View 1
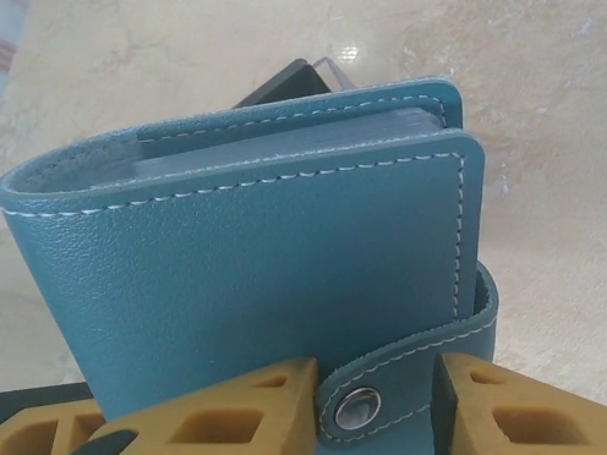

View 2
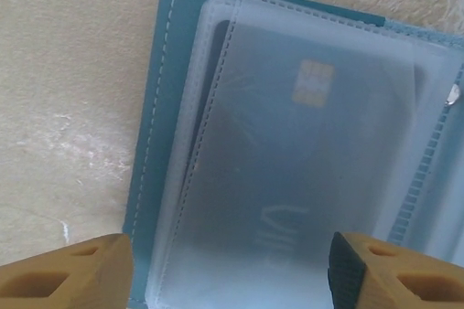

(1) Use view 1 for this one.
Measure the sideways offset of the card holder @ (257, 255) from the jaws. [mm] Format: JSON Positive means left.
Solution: {"left_mm": 18}
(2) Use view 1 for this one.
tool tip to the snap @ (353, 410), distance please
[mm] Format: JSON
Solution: {"result_mm": 9}
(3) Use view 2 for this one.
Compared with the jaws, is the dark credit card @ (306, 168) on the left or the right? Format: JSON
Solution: {"result": "right"}
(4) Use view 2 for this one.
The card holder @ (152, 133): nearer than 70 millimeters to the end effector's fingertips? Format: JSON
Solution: {"result": true}
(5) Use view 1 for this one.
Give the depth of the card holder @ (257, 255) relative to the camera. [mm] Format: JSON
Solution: {"result_mm": 72}
